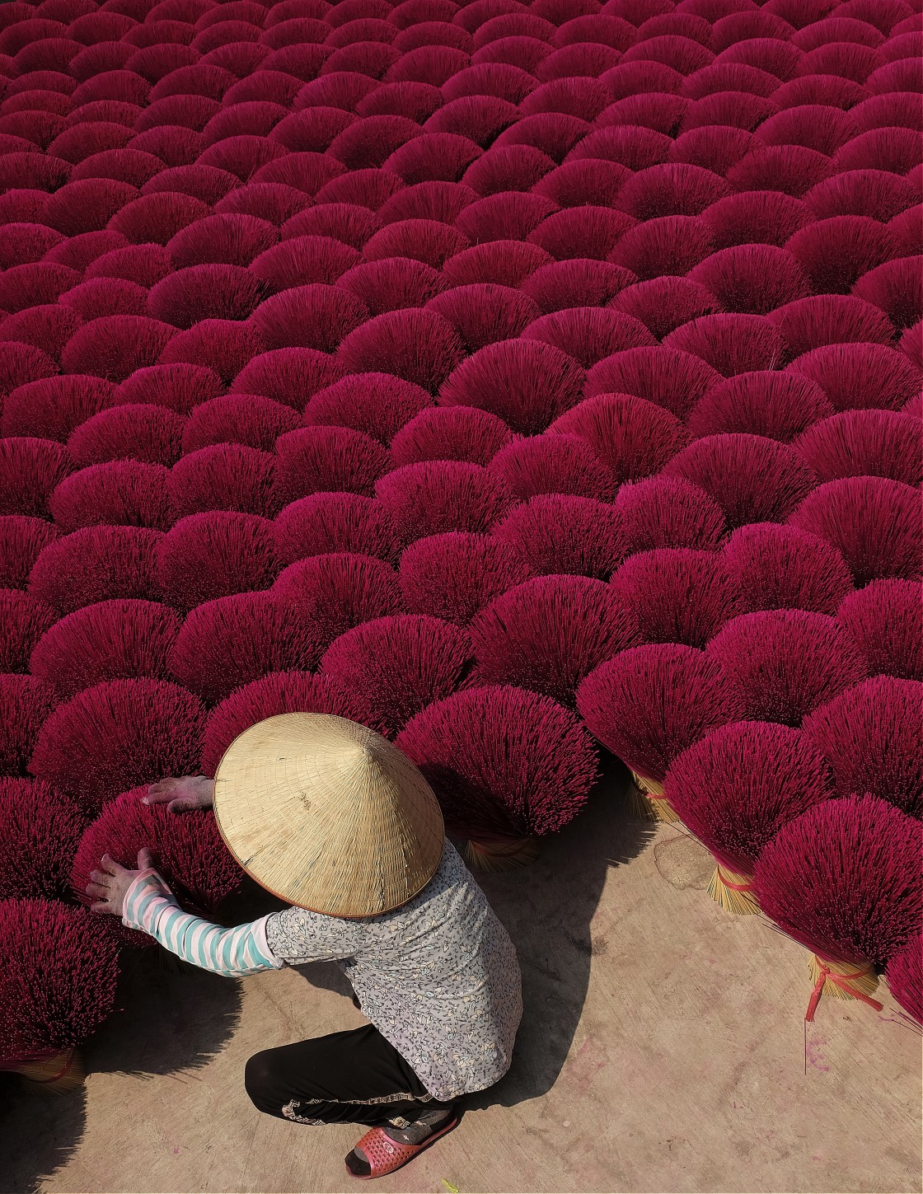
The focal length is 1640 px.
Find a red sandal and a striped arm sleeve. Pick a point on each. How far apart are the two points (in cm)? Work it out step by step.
Red sandal: pixel (394, 1150), depth ≈ 298.4 cm
Striped arm sleeve: pixel (196, 931), depth ≈ 290.6 cm
Gap across the image ≈ 54.0 cm
Depth gap = 298.4 - 290.6 = 7.8 cm
Distance = sqrt(gap across the image^2 + depth gap^2) = sqrt(54.0^2 + 7.8^2) = 54.6 cm
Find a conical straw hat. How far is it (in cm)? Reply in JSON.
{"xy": [327, 816], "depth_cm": 271.0}
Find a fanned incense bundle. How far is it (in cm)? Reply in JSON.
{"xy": [845, 888], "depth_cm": 300.4}
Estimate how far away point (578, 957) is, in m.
3.270
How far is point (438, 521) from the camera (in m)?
3.851
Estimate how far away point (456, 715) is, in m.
3.353
